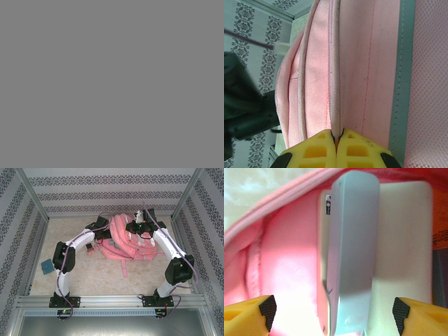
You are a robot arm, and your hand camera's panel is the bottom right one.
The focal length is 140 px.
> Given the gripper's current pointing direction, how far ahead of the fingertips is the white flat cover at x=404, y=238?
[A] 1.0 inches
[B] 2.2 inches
[B]
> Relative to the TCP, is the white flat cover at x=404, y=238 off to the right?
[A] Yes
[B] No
[A]
